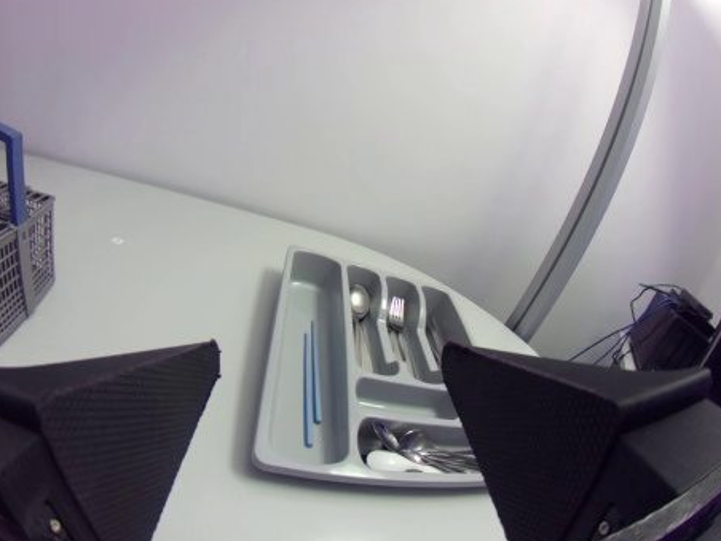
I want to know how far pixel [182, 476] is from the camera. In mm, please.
239mm
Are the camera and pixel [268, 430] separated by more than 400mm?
no
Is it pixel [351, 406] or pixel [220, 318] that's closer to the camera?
pixel [351, 406]
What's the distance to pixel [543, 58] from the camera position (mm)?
669mm
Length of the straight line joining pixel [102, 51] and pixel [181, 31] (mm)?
196mm
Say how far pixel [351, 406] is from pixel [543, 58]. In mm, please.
837mm
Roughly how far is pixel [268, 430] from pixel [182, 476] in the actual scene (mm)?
87mm
